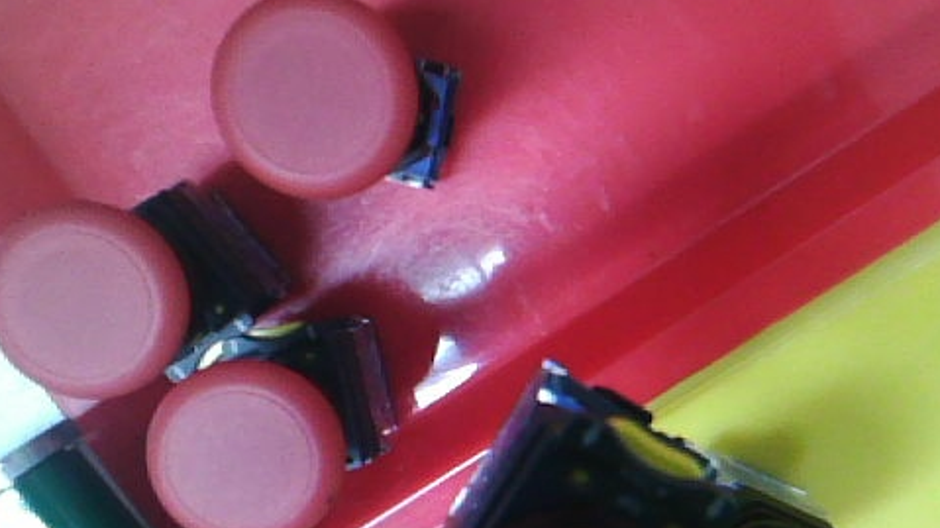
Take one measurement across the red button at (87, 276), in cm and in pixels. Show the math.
Real size ≈ 3.8 cm
Edge pixels: (87, 203), (87, 397)
Size in pixels = 397 - 203 = 194 px
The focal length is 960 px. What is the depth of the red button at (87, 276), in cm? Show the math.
Distance from the camera = focal length · real size / size in pixels = 960 · 3.8 / 194 = 18.8 cm
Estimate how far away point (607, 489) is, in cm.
10.2
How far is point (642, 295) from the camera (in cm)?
25.5
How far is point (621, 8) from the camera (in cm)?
25.2
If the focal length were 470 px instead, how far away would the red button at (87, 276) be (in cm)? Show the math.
Distance from the camera = focal length · real size / size in pixels = 470 · 3.8 / 194 = 9.2 cm
